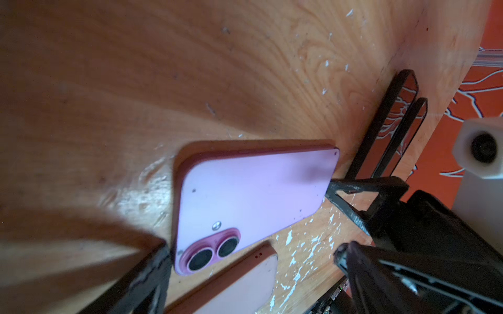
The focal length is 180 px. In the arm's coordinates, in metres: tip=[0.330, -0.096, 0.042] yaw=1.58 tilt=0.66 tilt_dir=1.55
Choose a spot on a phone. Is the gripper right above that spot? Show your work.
Phone: at (245, 193)
Spot straight below the gripper: (231, 223)
Offset right in the image ~ 0.011 m
Offset up in the image ~ 0.017 m
Image right, in the arm's axes = (cos(yaw), sin(yaw)) = (cos(1.58), sin(1.58)) = (-0.009, 1.000)
Image up, in the arm's axes = (-sin(yaw), cos(yaw)) = (-1.000, -0.009)
Move = offset right * image right + offset up * image up = 0.011 * (-0.009, 1.000) + 0.017 * (-1.000, -0.009) = (-0.017, 0.011) m
Target = tip + move = (0.330, -0.096) + (-0.017, 0.011) = (0.313, -0.085) m
Length of the move = sqrt((-0.017)**2 + 0.011**2) = 0.02025 m
Lined up (within 0.02 m)? 0.02025 >= 0.02, so no
